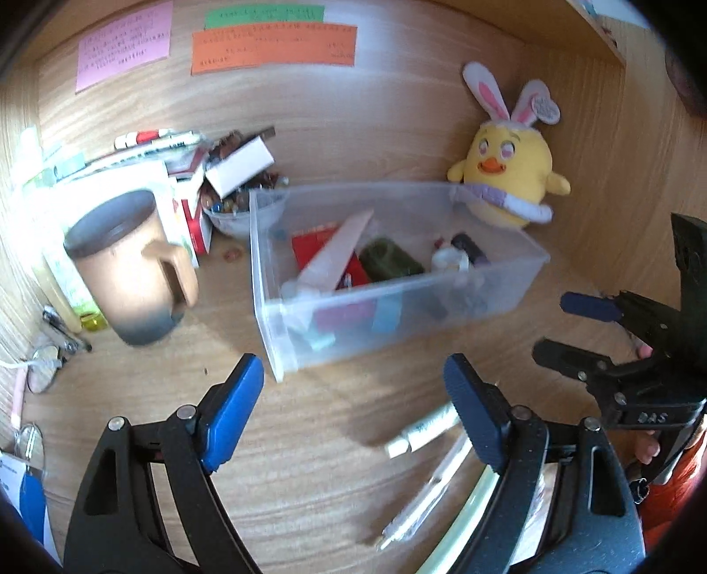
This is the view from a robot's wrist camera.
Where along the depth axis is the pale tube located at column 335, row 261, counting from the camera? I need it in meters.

0.231 m

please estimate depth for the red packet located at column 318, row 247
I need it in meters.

0.260 m

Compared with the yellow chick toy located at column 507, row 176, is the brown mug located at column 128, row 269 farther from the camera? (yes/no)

No

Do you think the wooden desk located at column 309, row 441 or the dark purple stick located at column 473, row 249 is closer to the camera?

The wooden desk

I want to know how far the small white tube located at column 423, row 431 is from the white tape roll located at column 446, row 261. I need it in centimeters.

16.3 cm

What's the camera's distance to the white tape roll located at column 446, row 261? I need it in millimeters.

256 mm

